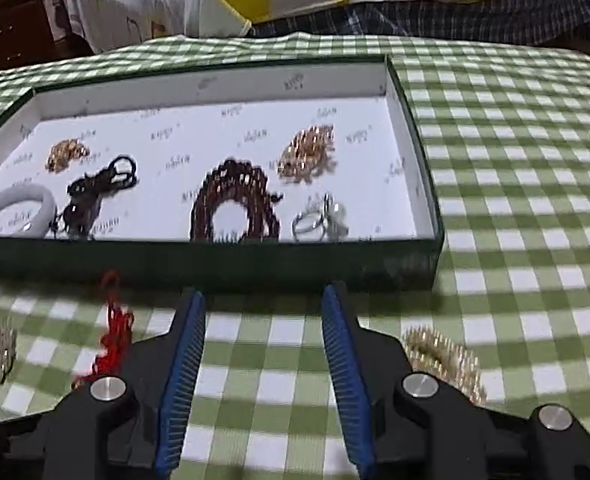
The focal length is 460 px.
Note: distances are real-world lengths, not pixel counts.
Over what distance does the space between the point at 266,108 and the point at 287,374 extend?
0.234 metres

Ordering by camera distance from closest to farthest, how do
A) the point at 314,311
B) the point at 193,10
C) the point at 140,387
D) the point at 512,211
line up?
the point at 140,387 → the point at 314,311 → the point at 512,211 → the point at 193,10

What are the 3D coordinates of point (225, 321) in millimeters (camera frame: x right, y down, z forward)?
(-32, 38, 208)

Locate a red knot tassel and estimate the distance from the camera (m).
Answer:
(115, 330), 0.194 m

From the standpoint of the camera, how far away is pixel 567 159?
0.279 meters

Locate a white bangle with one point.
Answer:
(14, 208)

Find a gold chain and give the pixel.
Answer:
(444, 360)

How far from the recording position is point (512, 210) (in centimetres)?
24.8

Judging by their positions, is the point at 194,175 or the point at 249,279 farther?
the point at 194,175

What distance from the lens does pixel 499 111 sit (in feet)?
1.096

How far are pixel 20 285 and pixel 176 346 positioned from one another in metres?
0.188

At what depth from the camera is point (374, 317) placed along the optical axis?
20.4cm

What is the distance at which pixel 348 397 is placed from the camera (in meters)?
0.091

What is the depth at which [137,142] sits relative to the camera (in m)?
0.334

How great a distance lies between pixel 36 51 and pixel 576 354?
2376mm

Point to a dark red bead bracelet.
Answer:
(237,193)

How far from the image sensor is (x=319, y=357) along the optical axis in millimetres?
191

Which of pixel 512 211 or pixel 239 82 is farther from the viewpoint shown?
pixel 239 82

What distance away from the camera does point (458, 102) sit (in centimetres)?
34.6

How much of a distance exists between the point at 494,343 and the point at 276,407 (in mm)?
97

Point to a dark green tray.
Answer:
(172, 262)

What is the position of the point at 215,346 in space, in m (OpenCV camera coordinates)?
(-0.035, 0.048, 0.198)

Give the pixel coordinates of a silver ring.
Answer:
(320,223)
